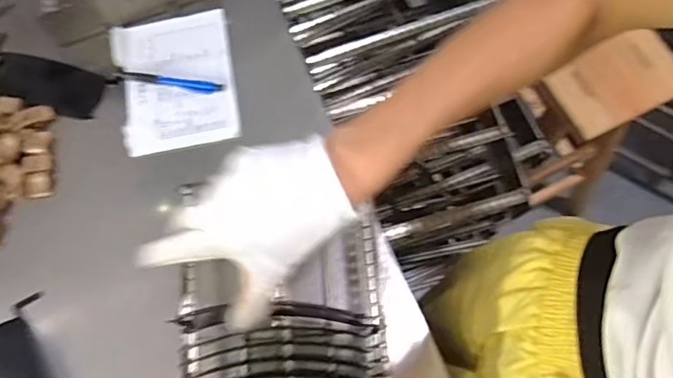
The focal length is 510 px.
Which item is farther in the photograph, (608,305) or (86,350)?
(86,350)

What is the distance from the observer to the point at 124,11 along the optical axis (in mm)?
622

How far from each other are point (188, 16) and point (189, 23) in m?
0.01

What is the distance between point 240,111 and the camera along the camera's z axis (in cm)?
59.5

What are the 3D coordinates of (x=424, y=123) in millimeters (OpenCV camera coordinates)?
(55, -41, 327)

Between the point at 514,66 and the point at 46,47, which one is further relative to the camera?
the point at 46,47

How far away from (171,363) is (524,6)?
1.524ft

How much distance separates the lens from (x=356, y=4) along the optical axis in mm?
721

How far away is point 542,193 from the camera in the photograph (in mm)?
1185

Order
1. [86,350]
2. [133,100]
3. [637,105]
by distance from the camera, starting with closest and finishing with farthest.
[86,350] < [133,100] < [637,105]

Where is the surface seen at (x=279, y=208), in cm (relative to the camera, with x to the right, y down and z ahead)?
(-3.7, 1.3, 33.2)

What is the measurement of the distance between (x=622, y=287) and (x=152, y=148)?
1.556 ft

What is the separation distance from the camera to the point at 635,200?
143.5cm

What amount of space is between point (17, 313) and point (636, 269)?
575 millimetres

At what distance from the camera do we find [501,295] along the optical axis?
0.45m

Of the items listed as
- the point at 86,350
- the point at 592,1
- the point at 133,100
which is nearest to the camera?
the point at 592,1

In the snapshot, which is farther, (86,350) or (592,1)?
(86,350)

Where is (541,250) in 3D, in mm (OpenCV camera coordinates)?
(169, 51, 429)

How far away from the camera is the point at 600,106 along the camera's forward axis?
0.78 metres

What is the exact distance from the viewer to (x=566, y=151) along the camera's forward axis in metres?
1.09

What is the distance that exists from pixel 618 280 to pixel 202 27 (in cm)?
52.1

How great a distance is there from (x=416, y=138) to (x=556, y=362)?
0.19 m

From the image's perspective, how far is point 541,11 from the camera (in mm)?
334
